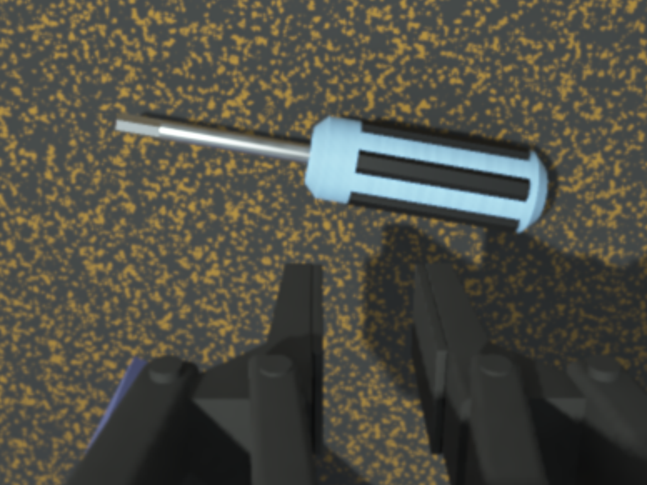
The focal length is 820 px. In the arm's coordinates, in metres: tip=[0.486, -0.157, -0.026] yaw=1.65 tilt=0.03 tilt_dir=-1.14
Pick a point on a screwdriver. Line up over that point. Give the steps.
Screwdriver: at (392, 169)
Where the gripper would land: (361, 198)
Error right in the image ≈ 0.006 m
Error up in the image ≈ 0.016 m
Image right, in the arm's axes = (cos(yaw), sin(yaw)) = (cos(1.65), sin(1.65)) = (-0.079, 0.997)
Image up, in the arm's axes = (-sin(yaw), cos(yaw)) = (-0.997, -0.079)
Move = error right × image right + error up × image up = 0.006 × (-0.079, 0.997) + 0.016 × (-0.997, -0.079) = (-0.016, 0.005) m
Goal = tip + move = (0.486, -0.157) + (-0.016, 0.005) = (0.470, -0.152) m
Length of the move = √((-0.016)² + 0.005²) = 0.017 m
Already lined up (within 0.02 m)? 0.017 < 0.02, so yes
